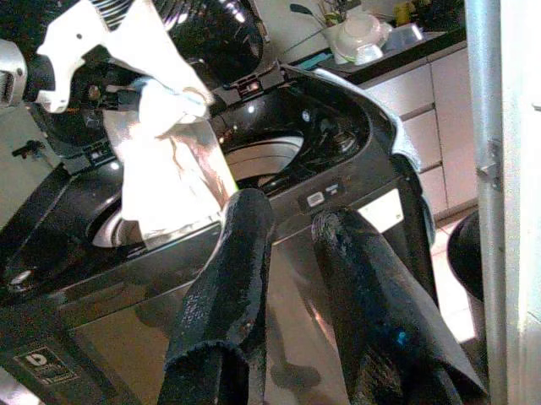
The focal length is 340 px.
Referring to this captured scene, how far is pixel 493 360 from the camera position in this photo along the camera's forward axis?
453 mm

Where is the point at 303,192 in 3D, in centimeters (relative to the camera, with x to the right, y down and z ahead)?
(3.7, -0.6, 38.0)

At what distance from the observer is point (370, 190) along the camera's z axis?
1.294 ft

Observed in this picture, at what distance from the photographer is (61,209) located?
669 millimetres

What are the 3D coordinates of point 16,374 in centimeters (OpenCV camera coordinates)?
(-32.1, 22.4, 43.3)

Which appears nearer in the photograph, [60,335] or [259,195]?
[259,195]

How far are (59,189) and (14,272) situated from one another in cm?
26.9

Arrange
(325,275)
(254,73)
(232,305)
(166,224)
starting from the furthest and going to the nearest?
(254,73) → (166,224) → (325,275) → (232,305)

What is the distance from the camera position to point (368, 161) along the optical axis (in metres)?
0.387

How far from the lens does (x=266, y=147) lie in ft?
2.294

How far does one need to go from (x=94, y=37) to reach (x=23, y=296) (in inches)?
12.80

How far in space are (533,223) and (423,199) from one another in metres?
0.119

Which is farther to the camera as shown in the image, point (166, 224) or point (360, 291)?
point (166, 224)

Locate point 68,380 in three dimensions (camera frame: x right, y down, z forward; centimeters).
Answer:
(-26.5, 24.1, 44.7)

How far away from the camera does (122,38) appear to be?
286 mm

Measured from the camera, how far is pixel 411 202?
16.12 inches

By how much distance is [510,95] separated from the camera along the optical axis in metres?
0.268

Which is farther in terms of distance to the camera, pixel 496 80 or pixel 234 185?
pixel 234 185

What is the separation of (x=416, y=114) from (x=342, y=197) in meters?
0.555

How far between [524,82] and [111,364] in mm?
535

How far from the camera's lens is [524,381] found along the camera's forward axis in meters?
0.421

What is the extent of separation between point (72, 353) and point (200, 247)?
0.226 meters

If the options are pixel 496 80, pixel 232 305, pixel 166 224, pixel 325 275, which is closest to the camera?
pixel 232 305
